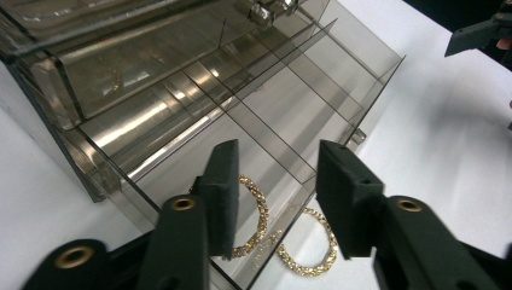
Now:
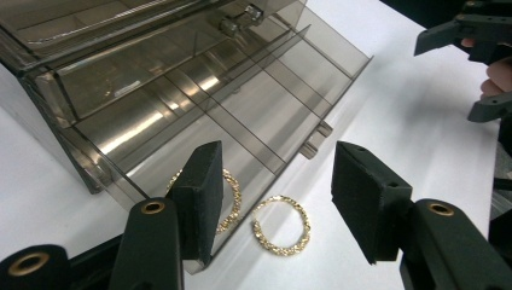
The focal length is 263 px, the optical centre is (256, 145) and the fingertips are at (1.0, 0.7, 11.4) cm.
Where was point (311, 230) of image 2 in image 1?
[337, 247]
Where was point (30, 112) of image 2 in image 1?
[23, 107]
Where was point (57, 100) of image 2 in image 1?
[58, 95]
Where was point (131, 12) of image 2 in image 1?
out of view
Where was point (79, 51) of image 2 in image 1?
[87, 34]
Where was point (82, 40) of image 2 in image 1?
[92, 20]
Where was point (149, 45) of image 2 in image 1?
[165, 32]
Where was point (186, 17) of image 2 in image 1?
[210, 2]
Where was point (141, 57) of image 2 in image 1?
[155, 45]
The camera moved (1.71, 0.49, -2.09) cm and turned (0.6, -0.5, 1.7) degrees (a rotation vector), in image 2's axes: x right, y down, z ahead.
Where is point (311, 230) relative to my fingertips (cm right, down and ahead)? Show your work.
Same point in image 1: (337, 247)
Lens distortion: small
Corrected for the turn = (337, 247) rotated by (-0.6, 0.5, -1.7) degrees = (343, 248)
Shift in x = 343 - 311 = 32 px
Pixels from centre = 343 - 256 = 87 px
Depth = (focal length * move right - pixels from centre * move ahead) / shift = (263 * 1.71 - 87 * (-2.09)) / 32 = (449.73 - (-181.83)) / 32 = 631.56 / 32 = 19.7 cm
Right of the camera = (x - centre x) * depth / focal length = (311 - 256) * 19.7 / 263 = 4.1 cm
Down from the camera = (y - centre y) * depth / focal length = (230 - 145) * 19.7 / 263 = 6.4 cm
Offset = (right, down, depth) - fingertips = (4.1, 6.4, 19.7) - (1.0, 0.7, 11.4) = (3.1, 5.7, 8.3) cm
Between the fingers? no
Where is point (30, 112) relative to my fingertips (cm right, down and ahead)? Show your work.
Same point in image 1: (23, 107)
Lens distortion: small
Corrected for the turn = (23, 107) rotated by (-0.6, 0.5, -1.7) degrees = (26, 117)
Shift in y = 117 - 112 = 5 px, too small to triangulate
Depth by eye: about 11.5 cm
Right of the camera = (x - centre x) * depth / focal length = (30 - 256) * 11.5 / 263 = -9.9 cm
Down from the camera = (y - centre y) * depth / focal length = (112 - 145) * 11.5 / 263 = -1.4 cm
Offset = (right, down, depth) - fingertips = (-9.9, -1.4, 11.5) - (1.0, 0.7, 11.4) = (-10.9, -2.1, 0.1) cm
Between the fingers? no
